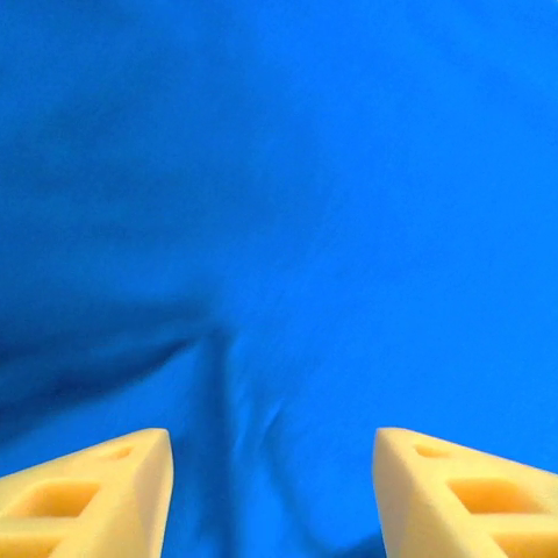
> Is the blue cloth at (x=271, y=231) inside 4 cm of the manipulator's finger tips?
No.
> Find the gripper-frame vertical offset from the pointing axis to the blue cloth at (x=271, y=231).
Up by 2.1 cm.
